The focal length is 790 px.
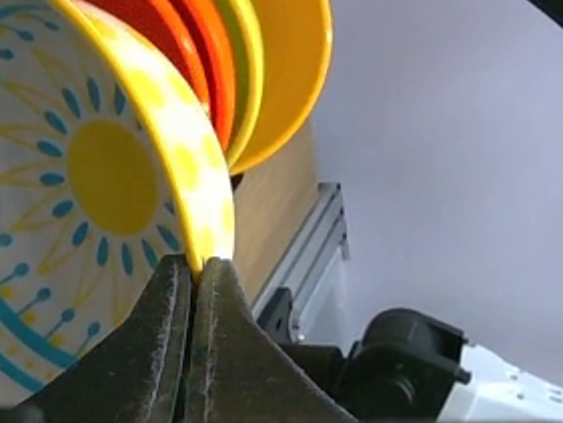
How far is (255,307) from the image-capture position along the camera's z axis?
61.9cm

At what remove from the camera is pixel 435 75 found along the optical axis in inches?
30.40

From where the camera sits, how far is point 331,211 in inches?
32.68

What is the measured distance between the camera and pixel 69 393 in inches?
3.27

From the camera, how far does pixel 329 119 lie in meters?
0.817

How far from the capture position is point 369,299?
889mm

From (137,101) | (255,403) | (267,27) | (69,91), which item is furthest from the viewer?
(267,27)

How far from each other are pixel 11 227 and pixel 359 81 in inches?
24.38

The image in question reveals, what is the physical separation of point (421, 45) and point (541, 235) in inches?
9.00

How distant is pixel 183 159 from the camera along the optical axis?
143 millimetres

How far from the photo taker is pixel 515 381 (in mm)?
546

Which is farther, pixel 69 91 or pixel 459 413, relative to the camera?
pixel 459 413

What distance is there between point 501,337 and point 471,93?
0.273 meters

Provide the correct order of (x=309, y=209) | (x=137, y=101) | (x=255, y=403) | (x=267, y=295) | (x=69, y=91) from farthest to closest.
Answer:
(x=309, y=209) → (x=267, y=295) → (x=69, y=91) → (x=137, y=101) → (x=255, y=403)

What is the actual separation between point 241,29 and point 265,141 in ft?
0.280

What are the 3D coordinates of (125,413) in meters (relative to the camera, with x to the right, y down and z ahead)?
(-0.015, 0.020, 0.077)

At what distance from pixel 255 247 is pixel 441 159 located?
270 mm

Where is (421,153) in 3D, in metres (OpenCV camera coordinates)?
(0.142, -0.060, 0.807)

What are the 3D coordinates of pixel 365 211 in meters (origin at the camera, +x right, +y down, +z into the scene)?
(0.089, -0.001, 0.850)

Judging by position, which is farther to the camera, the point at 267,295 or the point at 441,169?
the point at 441,169

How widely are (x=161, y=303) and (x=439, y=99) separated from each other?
69.8 cm

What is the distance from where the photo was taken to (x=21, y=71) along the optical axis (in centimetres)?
19.1

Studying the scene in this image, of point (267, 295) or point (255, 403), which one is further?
point (267, 295)
